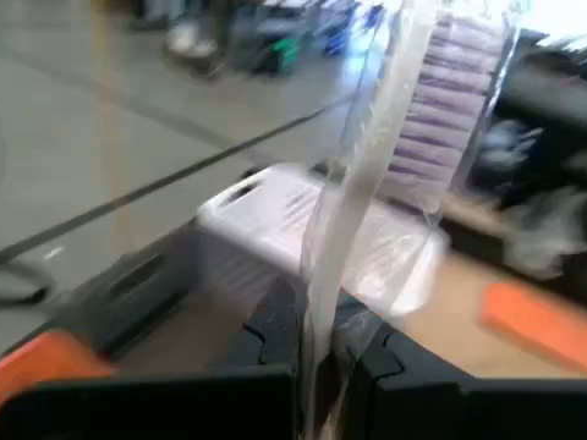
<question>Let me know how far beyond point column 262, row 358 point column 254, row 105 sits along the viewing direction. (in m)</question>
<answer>3.55 metres.</answer>
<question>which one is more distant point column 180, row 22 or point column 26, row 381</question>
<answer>Point column 180, row 22.</answer>
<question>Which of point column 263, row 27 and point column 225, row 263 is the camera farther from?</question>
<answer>Point column 263, row 27.</answer>
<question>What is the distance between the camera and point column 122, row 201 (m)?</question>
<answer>1.93 metres.</answer>
